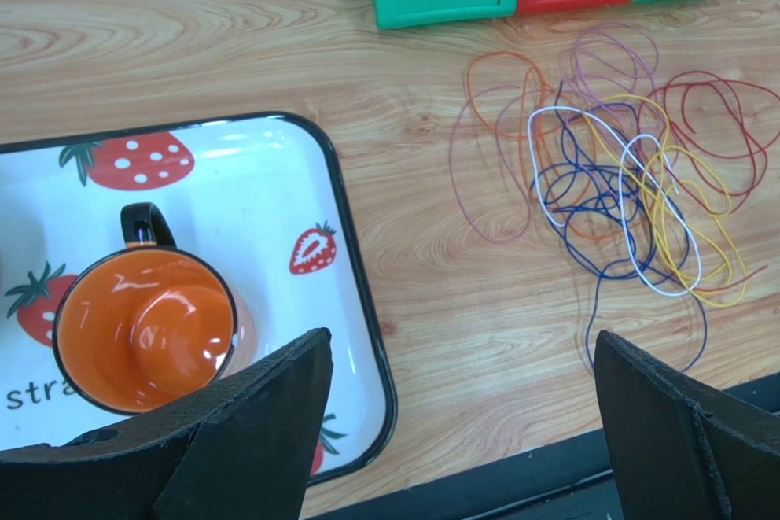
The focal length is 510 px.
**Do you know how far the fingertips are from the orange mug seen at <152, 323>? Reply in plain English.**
I estimate 27.6 centimeters.

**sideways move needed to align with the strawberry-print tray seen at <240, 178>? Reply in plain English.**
16.7 centimeters left to line up with the strawberry-print tray seen at <240, 178>.

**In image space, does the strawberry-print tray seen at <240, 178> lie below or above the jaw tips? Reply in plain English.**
In the photo, the strawberry-print tray seen at <240, 178> is above the jaw tips.

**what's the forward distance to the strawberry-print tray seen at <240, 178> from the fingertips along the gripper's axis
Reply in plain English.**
About 21.3 centimeters along the axis.

